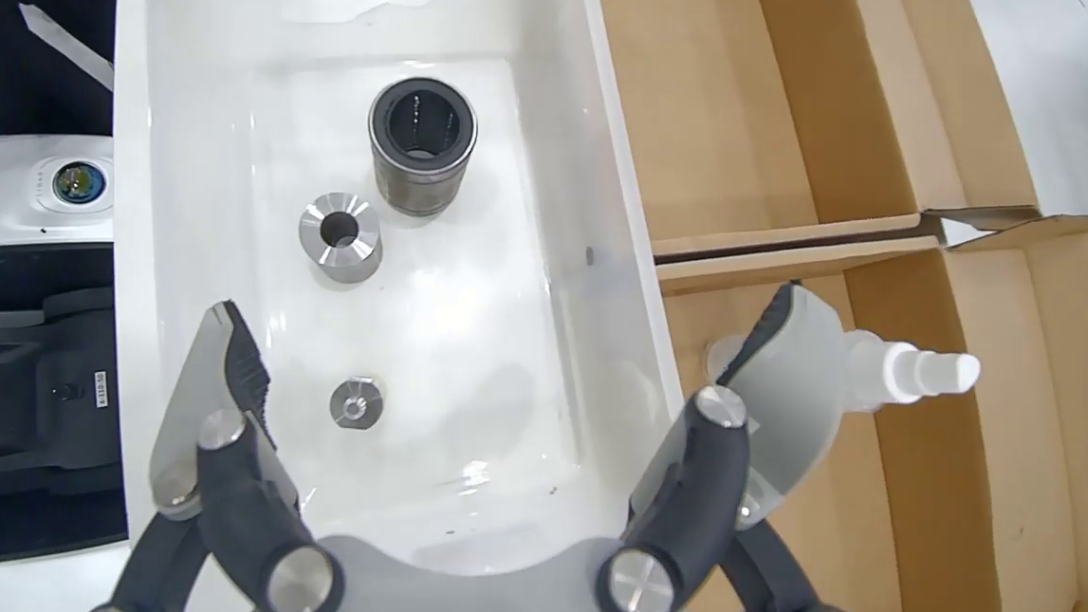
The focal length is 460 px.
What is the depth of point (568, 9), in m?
0.226
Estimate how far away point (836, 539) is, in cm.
28.7
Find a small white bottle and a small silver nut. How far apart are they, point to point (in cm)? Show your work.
Small white bottle: at (905, 373), depth ≈ 17.7 cm
Small silver nut: at (359, 401), depth ≈ 22.8 cm
Difference across the image ≈ 24.0 cm
Depth difference = 22.8 - 17.7 = 5.1 cm
Total distance = √(difference across the image² + depth difference²) = √(24.0² + 5.1²) = 24.5 cm
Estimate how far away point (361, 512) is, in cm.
24.5
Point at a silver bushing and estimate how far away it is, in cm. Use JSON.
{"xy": [342, 235], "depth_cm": 22.9}
